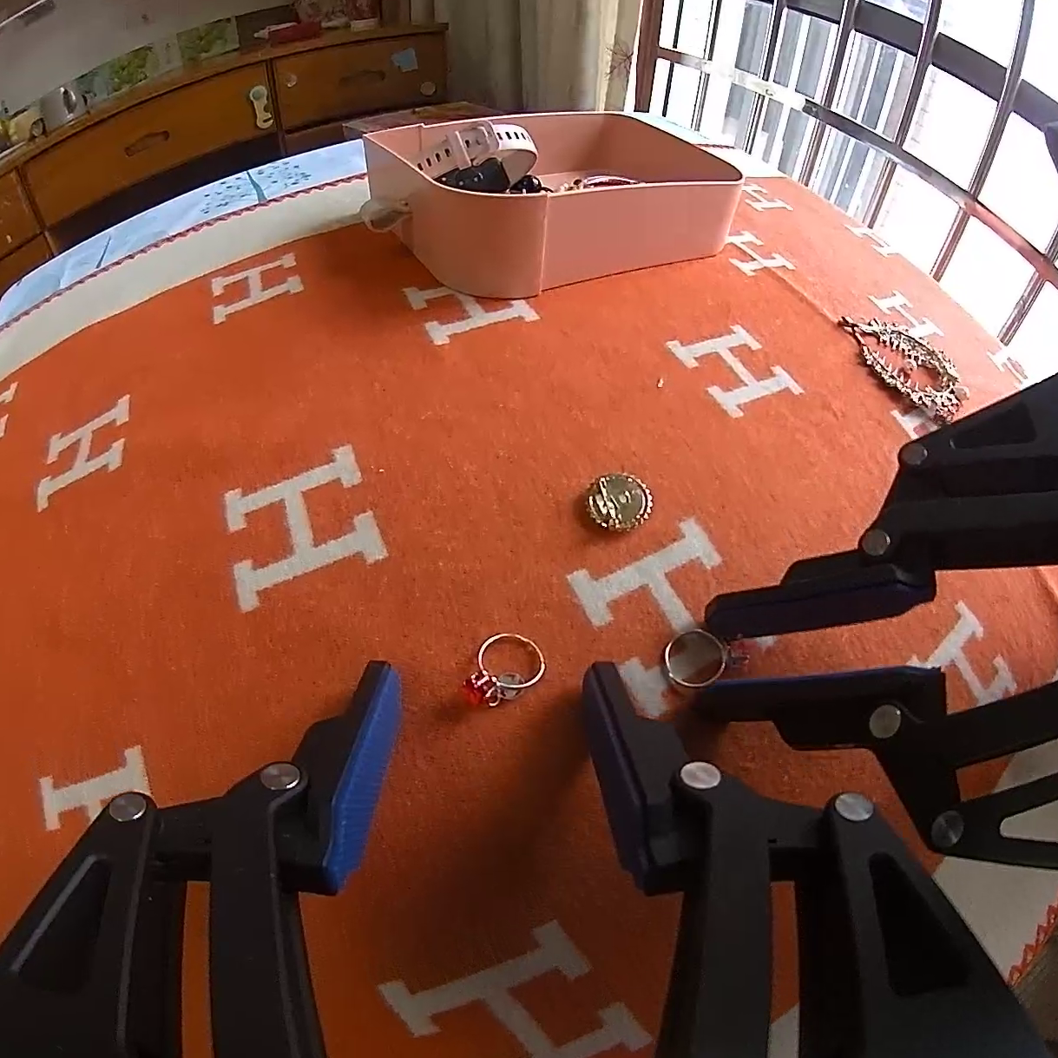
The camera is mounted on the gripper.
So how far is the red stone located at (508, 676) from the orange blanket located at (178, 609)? The distance separating the red stone and the orange blanket is roughly 9.7cm.
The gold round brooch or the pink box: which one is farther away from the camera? In this photo, of the gold round brooch and the pink box, the more distant one is the pink box.
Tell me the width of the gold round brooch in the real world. The gold round brooch is roughly 2.1cm across.
